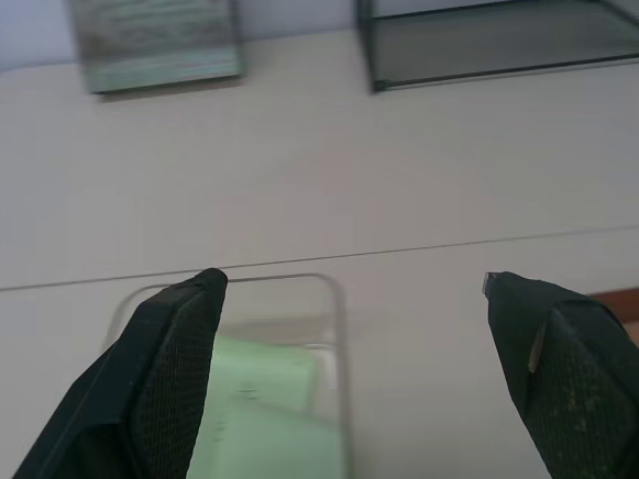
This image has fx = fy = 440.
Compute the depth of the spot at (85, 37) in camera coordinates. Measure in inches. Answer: 18.6 inches
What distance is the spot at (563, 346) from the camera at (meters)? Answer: 0.068 meters
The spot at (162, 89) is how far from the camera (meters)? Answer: 0.515 meters
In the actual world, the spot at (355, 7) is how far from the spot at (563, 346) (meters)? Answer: 0.580 meters
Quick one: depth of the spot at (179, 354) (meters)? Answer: 0.072 meters
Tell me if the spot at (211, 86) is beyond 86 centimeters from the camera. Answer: nope
